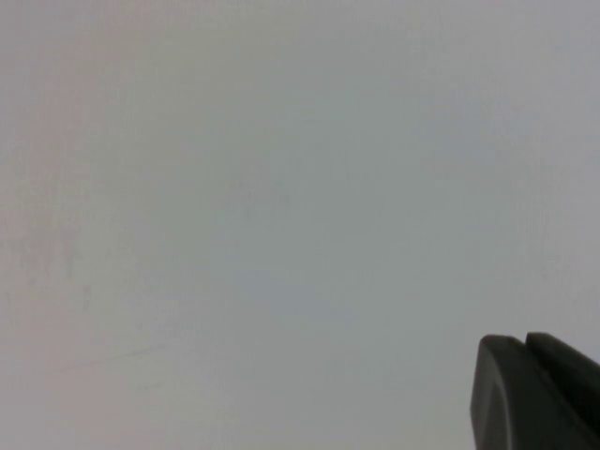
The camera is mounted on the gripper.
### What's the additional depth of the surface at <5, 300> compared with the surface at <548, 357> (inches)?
13.8 in

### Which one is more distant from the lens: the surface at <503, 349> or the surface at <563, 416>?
the surface at <503, 349>

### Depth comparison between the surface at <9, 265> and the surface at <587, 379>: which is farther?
the surface at <9, 265>

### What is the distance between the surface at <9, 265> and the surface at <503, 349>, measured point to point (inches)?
17.1 in

